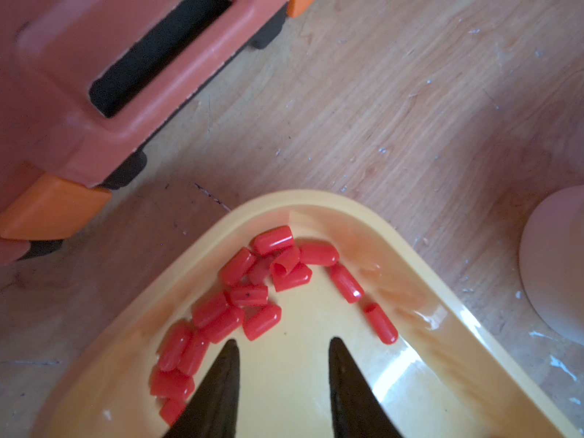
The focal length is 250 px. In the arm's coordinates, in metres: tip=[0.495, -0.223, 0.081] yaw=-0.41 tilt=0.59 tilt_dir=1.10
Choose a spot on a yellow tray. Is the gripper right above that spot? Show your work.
Yellow tray: at (451, 387)
Spot straight below the gripper: (278, 314)
Error right in the picture ≈ 0.106 m
Error up in the picture ≈ -0.044 m
Picture right, in the arm's axes = (cos(yaw), sin(yaw)) = (cos(-0.41), sin(-0.41)) = (0.917, -0.399)
Picture up, in the arm's axes = (-sin(yaw), cos(yaw)) = (0.399, 0.917)
Move = error right * picture right + error up * picture up = 0.106 * (0.917, -0.399) + (-0.044) * (0.399, 0.917) = (0.080, -0.083) m
Target = tip + move = (0.495, -0.223) + (0.080, -0.083) = (0.575, -0.306) m
Length of the move = sqrt(0.080^2 + (-0.083)^2) = 0.115 m
Lined up (within 0.02 m)? 0.115 >= 0.02, so no
